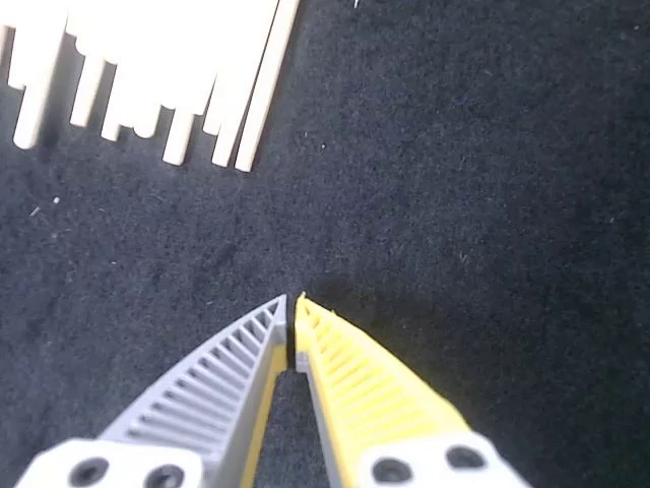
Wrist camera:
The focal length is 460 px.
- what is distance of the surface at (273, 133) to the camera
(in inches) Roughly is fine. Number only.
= 6
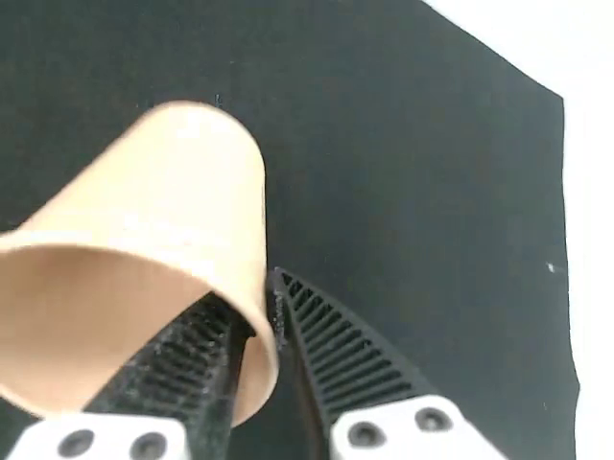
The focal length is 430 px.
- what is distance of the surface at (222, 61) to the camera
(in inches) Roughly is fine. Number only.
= 9
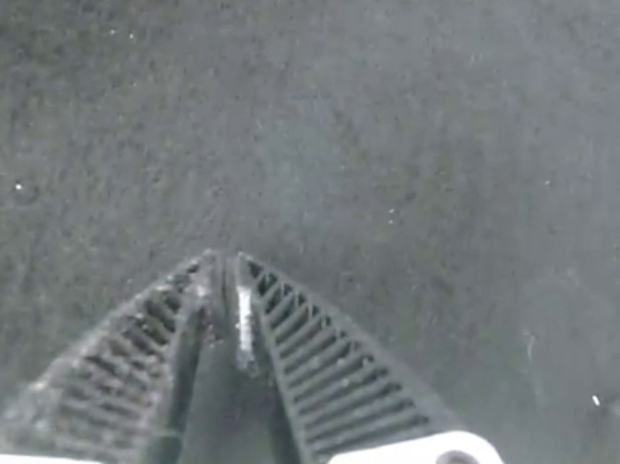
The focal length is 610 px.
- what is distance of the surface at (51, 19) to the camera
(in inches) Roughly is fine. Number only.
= 6
